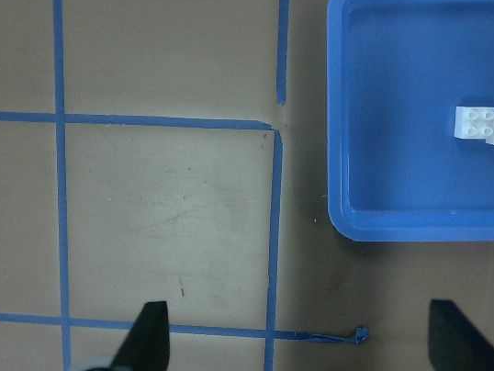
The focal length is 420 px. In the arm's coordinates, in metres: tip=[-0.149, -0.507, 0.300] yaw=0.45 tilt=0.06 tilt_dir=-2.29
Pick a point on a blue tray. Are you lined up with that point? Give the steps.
Blue tray: at (425, 42)
Where the gripper would land: (293, 168)
Error right in the picture ≈ 0.135 m
Error up in the picture ≈ 0.133 m
Picture right, in the arm's axes = (cos(yaw), sin(yaw)) = (cos(0.45), sin(0.45)) = (0.900, 0.435)
Picture up, in the arm's axes = (-sin(yaw), cos(yaw)) = (-0.435, 0.900)
Move = error right · picture right + error up · picture up = 0.135 · (0.900, 0.435) + 0.133 · (-0.435, 0.900) = (0.064, 0.178) m
Goal = tip + move = (-0.149, -0.507) + (0.064, 0.178) = (-0.085, -0.329) m
Distance to move = √(0.064² + 0.178²) = 0.189 m
Lined up (within 0.02 m)? 0.189 ≥ 0.02, so no
